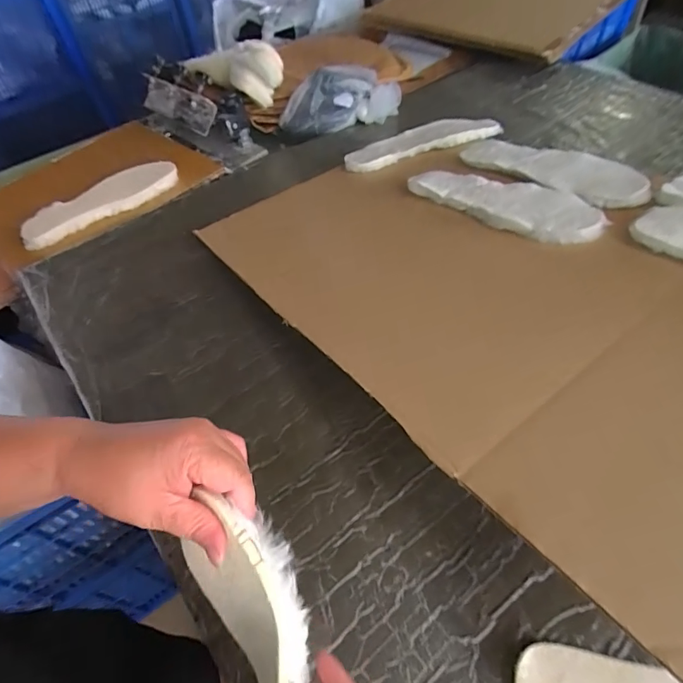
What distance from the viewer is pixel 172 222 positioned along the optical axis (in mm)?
728

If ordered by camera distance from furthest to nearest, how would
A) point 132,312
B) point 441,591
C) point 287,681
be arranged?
point 132,312 → point 441,591 → point 287,681

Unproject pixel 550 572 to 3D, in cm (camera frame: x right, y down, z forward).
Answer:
(18.8, 20.7, 39.1)

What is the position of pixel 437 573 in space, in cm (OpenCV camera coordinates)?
(8.7, 21.2, 39.7)

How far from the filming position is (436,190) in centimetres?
63.2

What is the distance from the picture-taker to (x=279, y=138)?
909 mm

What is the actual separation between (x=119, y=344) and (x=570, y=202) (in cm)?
61.0

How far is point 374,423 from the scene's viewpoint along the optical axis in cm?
49.3

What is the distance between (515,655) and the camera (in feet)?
1.16

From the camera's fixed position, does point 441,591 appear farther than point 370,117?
No

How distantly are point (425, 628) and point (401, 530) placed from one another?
81 mm

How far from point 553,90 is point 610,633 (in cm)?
98.2

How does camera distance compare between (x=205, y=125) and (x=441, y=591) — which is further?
(x=205, y=125)

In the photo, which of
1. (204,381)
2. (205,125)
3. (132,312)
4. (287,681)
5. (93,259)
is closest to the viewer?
(287,681)

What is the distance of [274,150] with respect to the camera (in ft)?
2.99

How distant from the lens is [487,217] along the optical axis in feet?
1.87

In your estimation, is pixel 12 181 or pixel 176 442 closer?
pixel 176 442

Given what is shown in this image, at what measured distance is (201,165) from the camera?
859 mm

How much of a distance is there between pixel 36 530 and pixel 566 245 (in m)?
0.84

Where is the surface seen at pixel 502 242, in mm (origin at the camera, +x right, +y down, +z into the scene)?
(207, -127, 558)

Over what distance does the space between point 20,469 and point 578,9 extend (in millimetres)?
1636

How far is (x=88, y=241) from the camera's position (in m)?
0.73

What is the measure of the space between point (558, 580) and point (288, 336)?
39.1 centimetres
